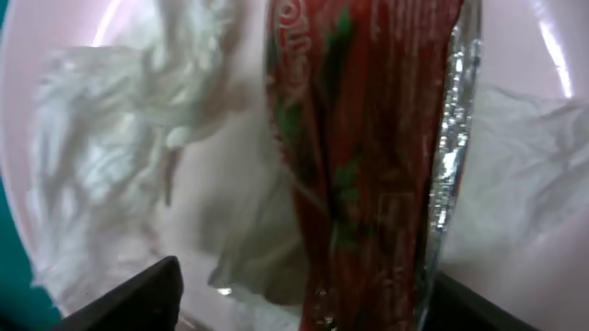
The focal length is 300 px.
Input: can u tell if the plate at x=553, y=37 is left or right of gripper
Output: right
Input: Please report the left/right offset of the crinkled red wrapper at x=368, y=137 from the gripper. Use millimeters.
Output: 17 right
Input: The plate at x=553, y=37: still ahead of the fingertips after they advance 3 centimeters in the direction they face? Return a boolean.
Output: False
